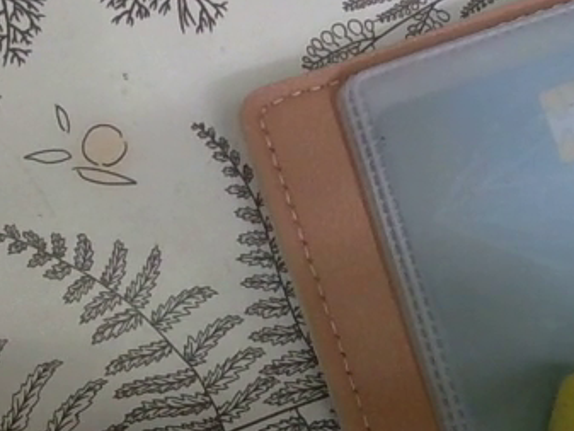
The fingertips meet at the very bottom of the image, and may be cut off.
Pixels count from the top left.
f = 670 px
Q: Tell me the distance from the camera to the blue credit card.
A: around 10.1 centimetres
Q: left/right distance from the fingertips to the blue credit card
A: right by 5.1 centimetres
